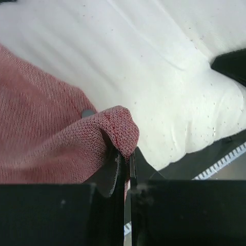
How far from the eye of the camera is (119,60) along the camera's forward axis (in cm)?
18.3

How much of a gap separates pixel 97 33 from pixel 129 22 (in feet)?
0.10

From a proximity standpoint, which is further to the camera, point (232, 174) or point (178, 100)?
point (232, 174)

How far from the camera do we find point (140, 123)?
191mm

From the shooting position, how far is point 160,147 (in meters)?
0.20

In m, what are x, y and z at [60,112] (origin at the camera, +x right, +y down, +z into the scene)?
(-0.051, -0.008, 0.166)

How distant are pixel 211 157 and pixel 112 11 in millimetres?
389

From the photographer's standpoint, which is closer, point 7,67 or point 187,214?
point 187,214

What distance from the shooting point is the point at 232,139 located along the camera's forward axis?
45.2cm

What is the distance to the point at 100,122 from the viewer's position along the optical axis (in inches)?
4.86

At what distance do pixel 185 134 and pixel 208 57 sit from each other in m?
0.08

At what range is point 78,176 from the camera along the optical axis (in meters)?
0.14

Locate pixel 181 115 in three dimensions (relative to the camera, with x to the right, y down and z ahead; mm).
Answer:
(58, -7, 197)

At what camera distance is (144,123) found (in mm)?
192

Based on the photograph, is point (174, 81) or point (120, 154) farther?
point (174, 81)

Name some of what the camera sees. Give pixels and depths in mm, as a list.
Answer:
- pillowcase [24,128]: 162 mm

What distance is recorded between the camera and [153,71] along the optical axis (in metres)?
0.19

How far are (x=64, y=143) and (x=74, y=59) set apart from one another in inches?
3.22
